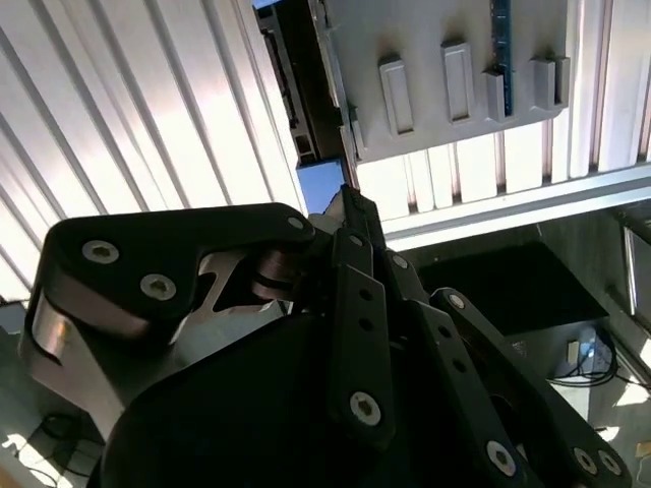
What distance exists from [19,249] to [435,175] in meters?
0.40

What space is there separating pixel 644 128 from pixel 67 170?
0.49 m

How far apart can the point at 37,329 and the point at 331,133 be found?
0.439 ft

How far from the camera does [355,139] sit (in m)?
0.29

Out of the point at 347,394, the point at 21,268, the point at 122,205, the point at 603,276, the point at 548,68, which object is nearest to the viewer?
the point at 347,394

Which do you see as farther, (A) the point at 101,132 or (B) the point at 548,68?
(A) the point at 101,132

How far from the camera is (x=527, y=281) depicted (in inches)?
46.68

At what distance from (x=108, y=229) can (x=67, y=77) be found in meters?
0.31

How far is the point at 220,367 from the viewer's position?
0.224 ft

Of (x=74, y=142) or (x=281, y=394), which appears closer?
(x=281, y=394)

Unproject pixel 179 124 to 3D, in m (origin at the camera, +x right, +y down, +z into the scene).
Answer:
(-0.120, -0.097, 0.332)

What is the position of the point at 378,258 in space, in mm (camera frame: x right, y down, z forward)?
(17, 5, 125)

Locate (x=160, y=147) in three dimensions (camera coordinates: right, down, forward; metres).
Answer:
(-0.140, -0.080, 0.341)

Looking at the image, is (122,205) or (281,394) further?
(122,205)

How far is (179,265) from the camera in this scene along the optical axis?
3.18 inches

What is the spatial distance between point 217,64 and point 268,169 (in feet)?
0.30

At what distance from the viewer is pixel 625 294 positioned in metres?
1.40

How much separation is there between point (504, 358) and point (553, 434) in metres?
0.02

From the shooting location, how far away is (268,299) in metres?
0.11

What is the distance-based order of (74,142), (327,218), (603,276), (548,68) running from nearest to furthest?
(327,218)
(548,68)
(74,142)
(603,276)

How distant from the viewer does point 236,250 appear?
0.10 m

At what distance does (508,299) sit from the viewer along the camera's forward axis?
3.755 feet

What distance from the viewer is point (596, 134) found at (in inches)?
13.09
